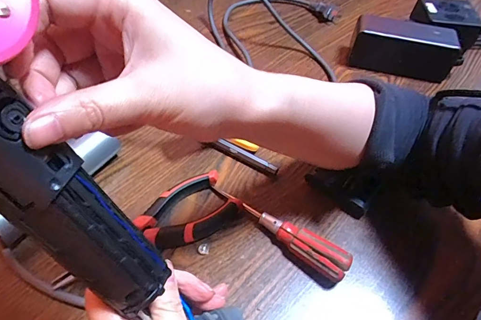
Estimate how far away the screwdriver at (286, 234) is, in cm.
31.4
